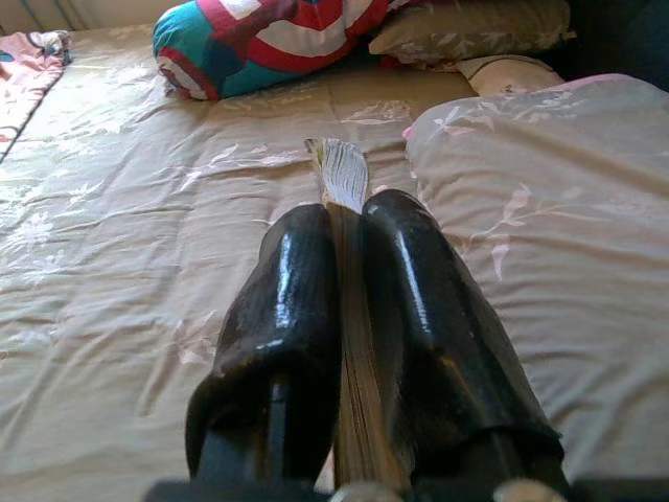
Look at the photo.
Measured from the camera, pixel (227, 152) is 79.1 centimetres away.
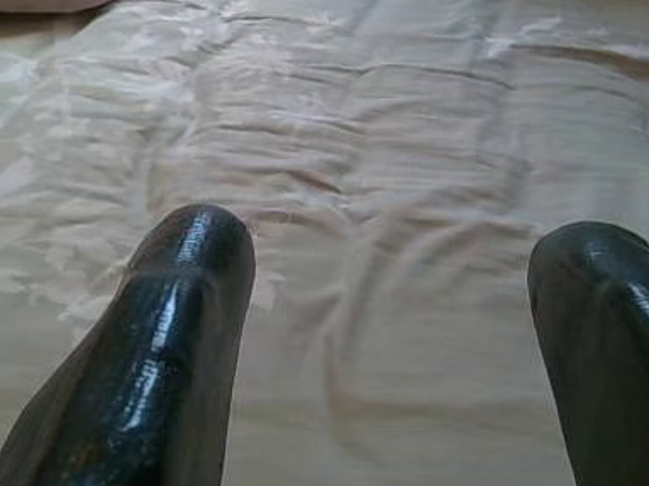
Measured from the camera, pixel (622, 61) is 70.1 centimetres away.
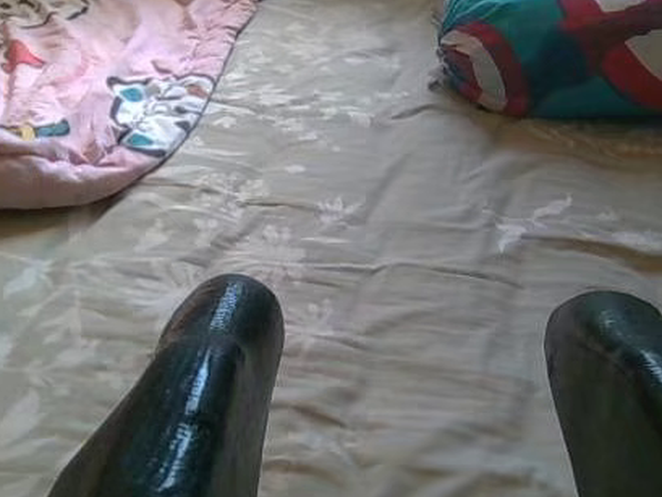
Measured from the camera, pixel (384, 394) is 50.9 centimetres away.
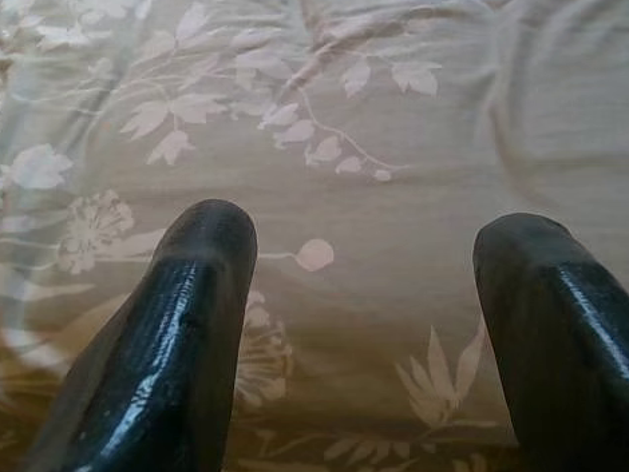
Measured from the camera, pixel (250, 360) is 30.2 centimetres away.
